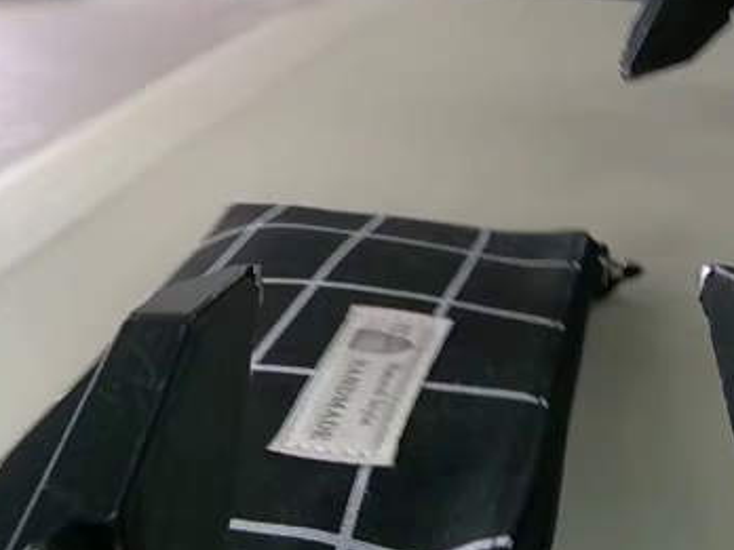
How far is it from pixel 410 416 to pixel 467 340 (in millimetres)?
33

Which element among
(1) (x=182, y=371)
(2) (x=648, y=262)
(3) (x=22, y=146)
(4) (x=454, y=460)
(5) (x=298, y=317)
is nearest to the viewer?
(1) (x=182, y=371)

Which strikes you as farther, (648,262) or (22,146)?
(22,146)

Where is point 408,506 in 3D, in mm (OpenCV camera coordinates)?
(8, 46, 164)

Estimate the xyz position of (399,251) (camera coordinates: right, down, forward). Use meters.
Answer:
(0.010, -0.007, 0.251)

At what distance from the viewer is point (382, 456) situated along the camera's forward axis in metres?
0.176

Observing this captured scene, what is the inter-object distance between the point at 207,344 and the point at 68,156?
0.294 m

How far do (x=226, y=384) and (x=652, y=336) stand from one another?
191 millimetres

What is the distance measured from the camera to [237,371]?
9.5 cm

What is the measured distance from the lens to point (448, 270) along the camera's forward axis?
0.792 ft

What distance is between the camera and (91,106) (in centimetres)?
40.4

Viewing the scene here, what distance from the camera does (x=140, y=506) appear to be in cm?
6.3

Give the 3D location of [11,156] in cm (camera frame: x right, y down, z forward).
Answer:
(-14.5, -4.9, 34.7)

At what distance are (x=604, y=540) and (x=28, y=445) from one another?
14.7 centimetres

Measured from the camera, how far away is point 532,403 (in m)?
0.190

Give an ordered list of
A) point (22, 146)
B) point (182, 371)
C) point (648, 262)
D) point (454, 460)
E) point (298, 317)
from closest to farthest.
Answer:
1. point (182, 371)
2. point (454, 460)
3. point (298, 317)
4. point (648, 262)
5. point (22, 146)

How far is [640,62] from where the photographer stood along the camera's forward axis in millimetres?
264

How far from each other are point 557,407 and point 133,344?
136mm

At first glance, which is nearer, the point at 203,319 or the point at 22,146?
the point at 203,319

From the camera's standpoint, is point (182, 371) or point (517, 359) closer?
point (182, 371)

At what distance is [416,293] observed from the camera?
23.0 cm

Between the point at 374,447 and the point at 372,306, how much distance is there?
54 mm

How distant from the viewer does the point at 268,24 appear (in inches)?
22.18
